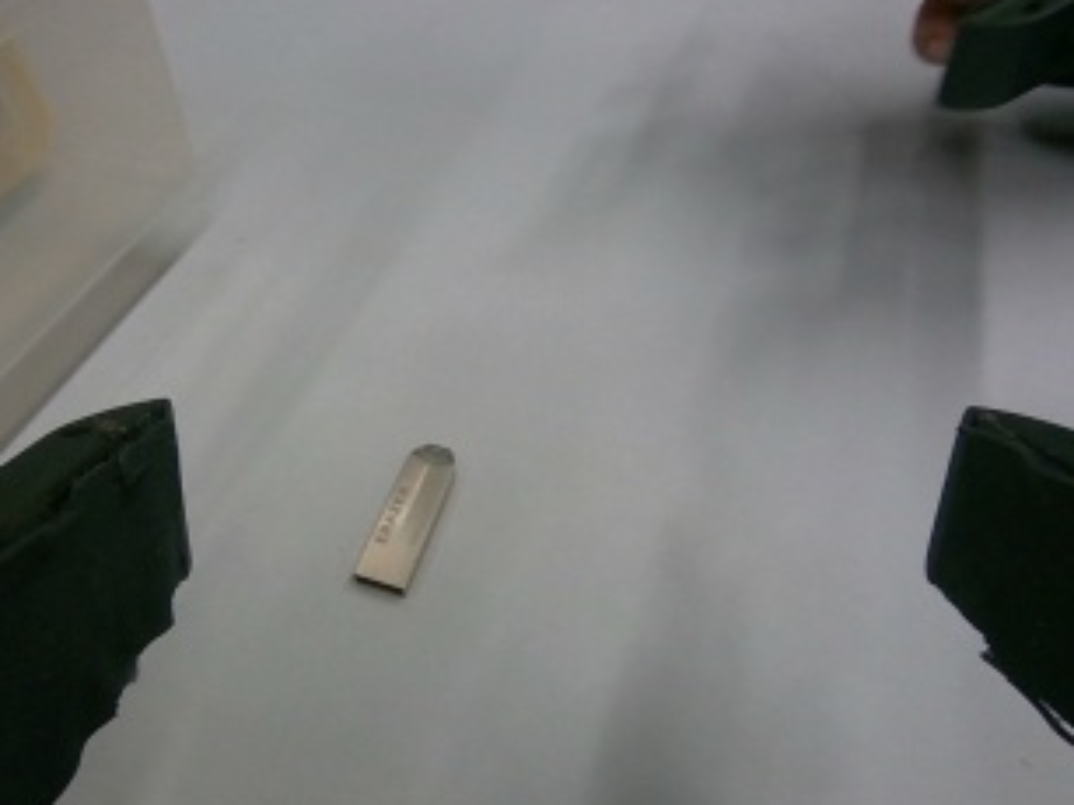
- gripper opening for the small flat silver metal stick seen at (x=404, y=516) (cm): 1.3
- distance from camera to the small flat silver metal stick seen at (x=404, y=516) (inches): 6.9
